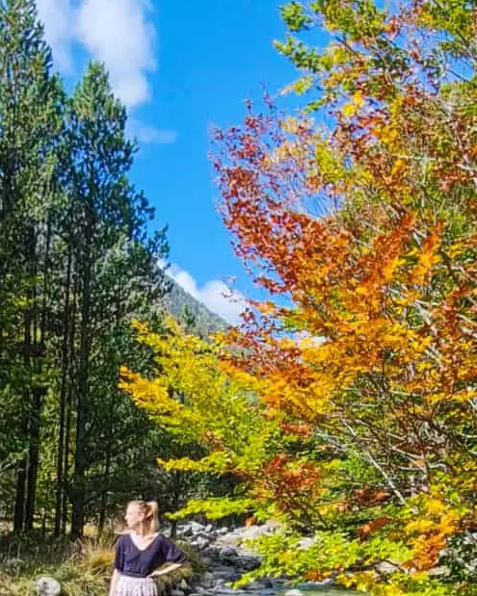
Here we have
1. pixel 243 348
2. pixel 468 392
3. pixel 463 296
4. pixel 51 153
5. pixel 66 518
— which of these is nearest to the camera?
pixel 468 392

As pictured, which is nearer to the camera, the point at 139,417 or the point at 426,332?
the point at 426,332

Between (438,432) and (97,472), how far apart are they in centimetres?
1827

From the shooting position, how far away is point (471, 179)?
7068mm

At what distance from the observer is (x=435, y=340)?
6.02 m

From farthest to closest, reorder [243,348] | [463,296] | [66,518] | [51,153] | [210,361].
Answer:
[66,518] → [51,153] → [210,361] → [243,348] → [463,296]

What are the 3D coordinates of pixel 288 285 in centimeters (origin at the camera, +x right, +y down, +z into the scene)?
(41, -10, 593)

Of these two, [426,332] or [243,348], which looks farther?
[243,348]

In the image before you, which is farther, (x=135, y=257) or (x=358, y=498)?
(x=135, y=257)

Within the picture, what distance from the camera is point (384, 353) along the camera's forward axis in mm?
5879

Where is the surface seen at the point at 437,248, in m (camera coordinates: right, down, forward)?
(1.72, -0.42, 6.27)

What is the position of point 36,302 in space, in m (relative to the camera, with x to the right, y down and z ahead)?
(-5.50, 0.18, 20.41)

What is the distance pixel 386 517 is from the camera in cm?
578

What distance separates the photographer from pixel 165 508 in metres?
28.3

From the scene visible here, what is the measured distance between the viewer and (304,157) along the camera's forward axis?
7.74 metres

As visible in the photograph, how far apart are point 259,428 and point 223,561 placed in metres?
15.1

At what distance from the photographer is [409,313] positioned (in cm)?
723

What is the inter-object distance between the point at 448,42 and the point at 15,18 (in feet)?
50.9

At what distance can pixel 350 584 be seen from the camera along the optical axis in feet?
18.1

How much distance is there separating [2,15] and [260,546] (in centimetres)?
1760

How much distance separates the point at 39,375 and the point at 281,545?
13.5 meters

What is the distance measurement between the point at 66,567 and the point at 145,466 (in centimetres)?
790

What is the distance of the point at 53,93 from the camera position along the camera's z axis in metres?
20.0
